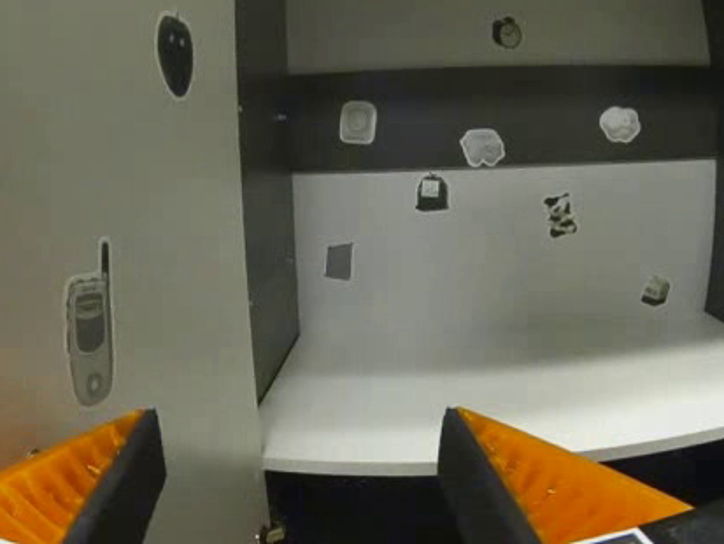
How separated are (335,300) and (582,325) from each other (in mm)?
276

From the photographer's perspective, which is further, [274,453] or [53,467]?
[274,453]

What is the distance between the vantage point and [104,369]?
0.576 feet

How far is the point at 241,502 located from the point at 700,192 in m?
0.571

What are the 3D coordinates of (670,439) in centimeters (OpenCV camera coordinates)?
(21.0, 14.0, 32.8)

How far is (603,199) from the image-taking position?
1.874 ft

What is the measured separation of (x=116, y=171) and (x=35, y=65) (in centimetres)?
5.9

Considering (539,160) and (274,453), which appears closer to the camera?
(274,453)

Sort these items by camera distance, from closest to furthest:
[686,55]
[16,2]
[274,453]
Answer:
[16,2] → [274,453] → [686,55]

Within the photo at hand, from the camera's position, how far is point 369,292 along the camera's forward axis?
61.2 cm

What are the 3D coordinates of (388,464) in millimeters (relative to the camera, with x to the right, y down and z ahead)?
(19, 143, 347)

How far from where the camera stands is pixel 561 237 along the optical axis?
23.12 inches

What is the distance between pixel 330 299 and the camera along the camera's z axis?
2.022ft

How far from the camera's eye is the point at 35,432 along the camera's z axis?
0.137 metres

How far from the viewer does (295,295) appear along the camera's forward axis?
59.3 centimetres

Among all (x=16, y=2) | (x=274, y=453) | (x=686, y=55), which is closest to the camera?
(x=16, y=2)

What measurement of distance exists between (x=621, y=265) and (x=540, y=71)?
262mm

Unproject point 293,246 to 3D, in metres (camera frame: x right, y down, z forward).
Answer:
(-0.072, -0.030, 0.587)

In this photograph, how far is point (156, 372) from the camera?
216 mm

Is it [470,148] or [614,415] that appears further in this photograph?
[470,148]

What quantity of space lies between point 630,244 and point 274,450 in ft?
1.476

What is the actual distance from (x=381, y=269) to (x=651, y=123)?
0.352 metres

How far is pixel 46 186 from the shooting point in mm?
141
